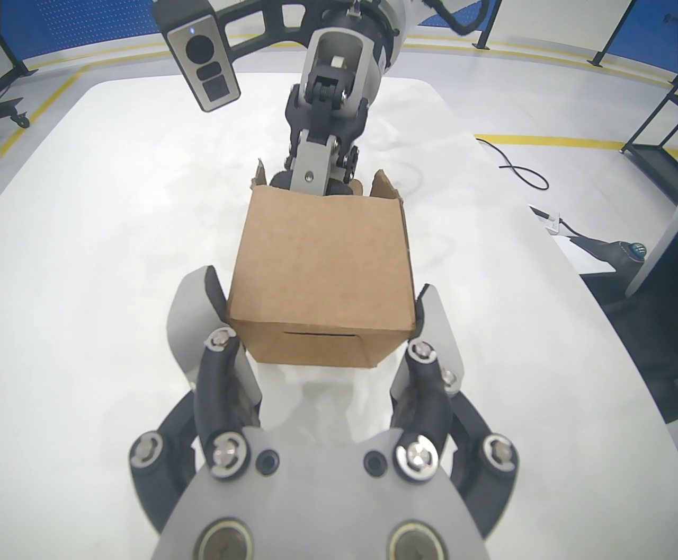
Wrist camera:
**Estimate, in the real 3D scene, the distance from the spot at (297,272) to the spot at (429,403). Round it.**
I'd say 3 inches.

**Estimate, in the real 3D scene, the distance from the spot at (382,85) to the spot at (557,371). Round it.**
I'd say 19 inches.

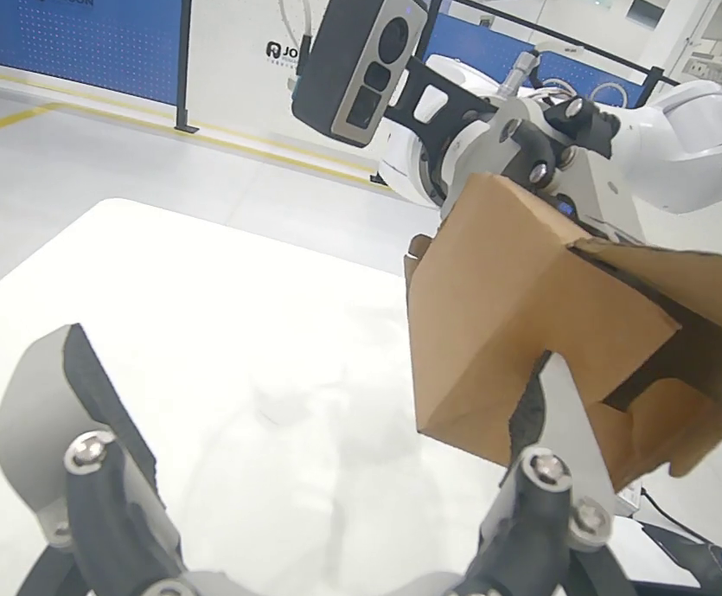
**Estimate, in the real 3D scene, the distance from the spot at (471,153) to the spot at (5,428). Round it.**
I'd say 9 inches.

**Estimate, in the real 3D scene, the distance from the spot at (308,425) to the spot at (645,513). Round it.**
I'd say 54 inches.

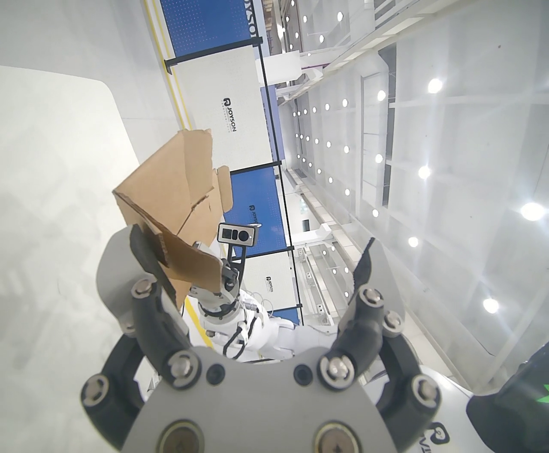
**Estimate, in the real 3D scene, the distance from the spot at (49,237) to the spot at (406,155). Round it.**
I'd say 205 inches.

**Estimate, in the real 3D scene, the distance from the spot at (380,275) to the spot at (102,95). Round it.**
I'd say 24 inches.

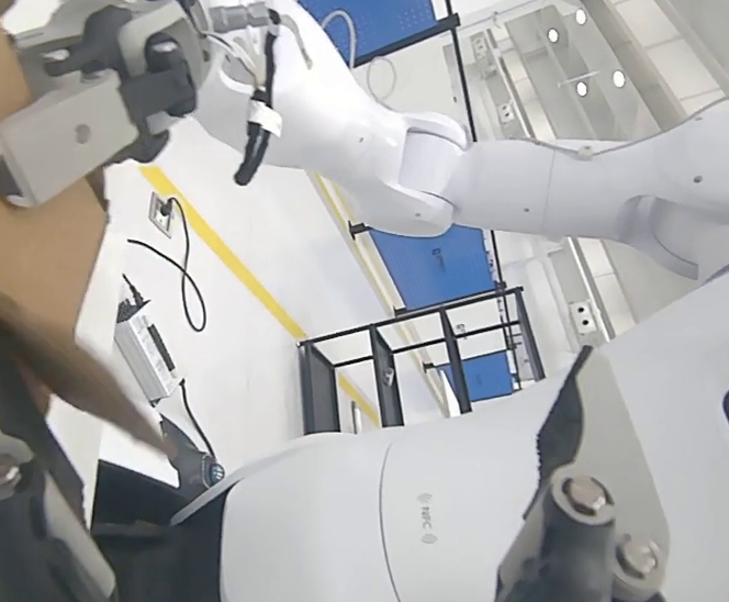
**Estimate, in the real 3D scene, the distance from the spot at (479,85) to the spot at (576,92). Round it.**
I'd say 38 inches.

**Estimate, in the real 3D scene, the distance from the spot at (33,549) to the spot at (525,598). Round it.**
I'd say 3 inches.

